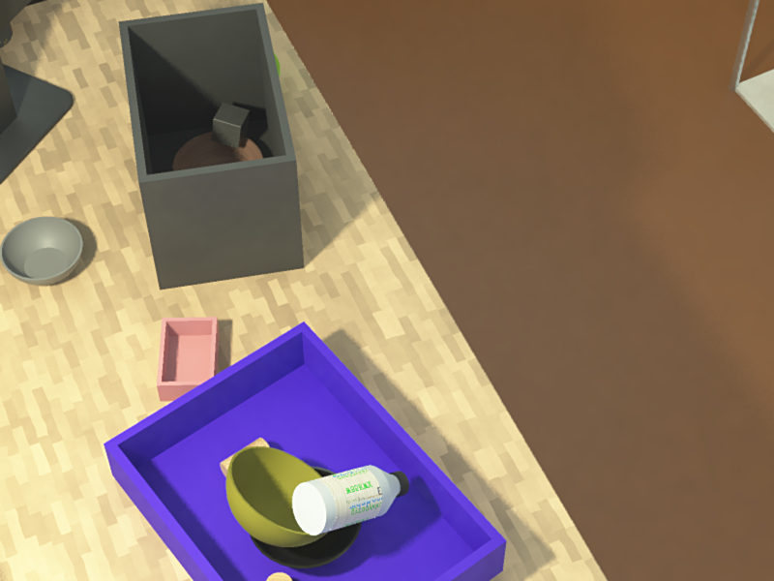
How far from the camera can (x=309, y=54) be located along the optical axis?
3432 mm

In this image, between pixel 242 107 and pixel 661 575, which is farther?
pixel 661 575

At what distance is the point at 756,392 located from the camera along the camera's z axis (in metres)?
2.877

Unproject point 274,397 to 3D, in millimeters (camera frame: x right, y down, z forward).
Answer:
(-146, 138, 1986)

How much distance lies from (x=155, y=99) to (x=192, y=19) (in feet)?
0.513

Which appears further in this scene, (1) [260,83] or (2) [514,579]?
(1) [260,83]

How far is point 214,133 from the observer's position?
2.202 m

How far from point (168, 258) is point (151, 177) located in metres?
0.155

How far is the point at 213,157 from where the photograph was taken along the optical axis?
7.337 feet

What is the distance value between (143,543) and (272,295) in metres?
0.402

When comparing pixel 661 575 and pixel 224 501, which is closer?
pixel 224 501

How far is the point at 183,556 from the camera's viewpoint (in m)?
1.803

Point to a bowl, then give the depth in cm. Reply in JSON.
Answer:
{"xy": [42, 250], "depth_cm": 213.5}

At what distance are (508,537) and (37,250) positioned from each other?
2.545ft

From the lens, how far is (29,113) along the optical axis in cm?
228.7

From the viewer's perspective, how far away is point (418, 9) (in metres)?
3.523

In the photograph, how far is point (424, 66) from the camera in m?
3.409

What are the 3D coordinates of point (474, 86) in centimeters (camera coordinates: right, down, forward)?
(19.2, -44.7, 337.0)
